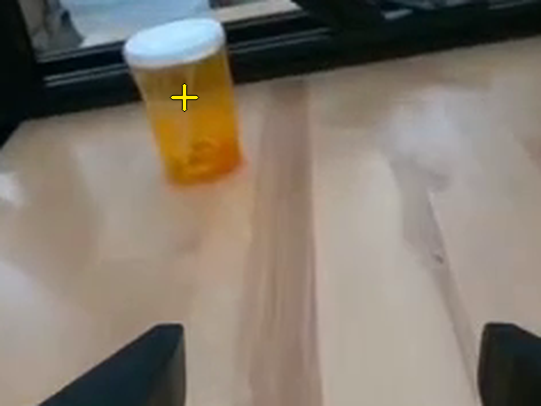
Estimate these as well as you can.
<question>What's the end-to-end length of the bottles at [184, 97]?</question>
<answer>0.073 m</answer>
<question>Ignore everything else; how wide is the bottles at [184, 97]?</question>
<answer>0.041 m</answer>
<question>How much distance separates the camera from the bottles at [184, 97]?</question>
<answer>0.334 m</answer>
